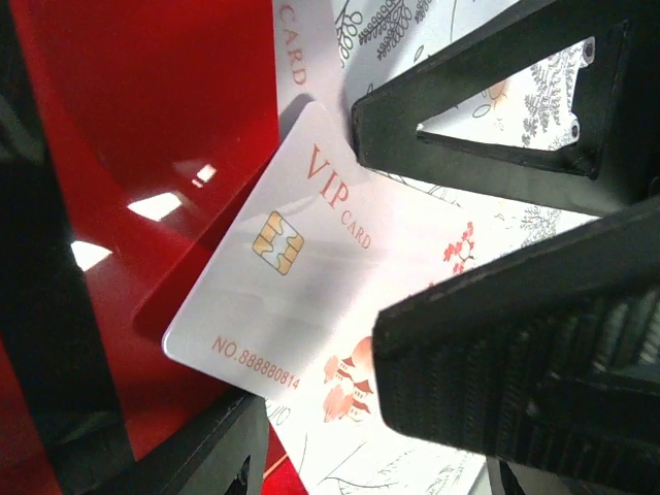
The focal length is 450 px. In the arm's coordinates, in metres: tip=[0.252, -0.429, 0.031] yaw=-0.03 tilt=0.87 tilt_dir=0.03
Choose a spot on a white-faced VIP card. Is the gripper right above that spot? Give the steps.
White-faced VIP card: pixel (309, 268)
Spot straight below the gripper: (307, 366)
Gap right in the picture ≈ 0.003 m
Gap up in the picture ≈ 0.026 m
Picture right, in the arm's axes = (cos(yaw), sin(yaw)) = (cos(-0.03), sin(-0.03)) = (1.000, -0.030)
Picture up, in the arm's axes = (-sin(yaw), cos(yaw)) = (0.030, 1.000)
Move = gap right × picture right + gap up × picture up = 0.003 × (1.000, -0.030) + 0.026 × (0.030, 1.000) = (0.004, 0.026) m
Target = tip + move = (0.252, -0.429) + (0.004, 0.026) = (0.256, -0.403) m
Distance to move = √(0.004² + 0.026²) = 0.026 m
Lined up (within 0.02 m)? 0.026 ≥ 0.02, so no
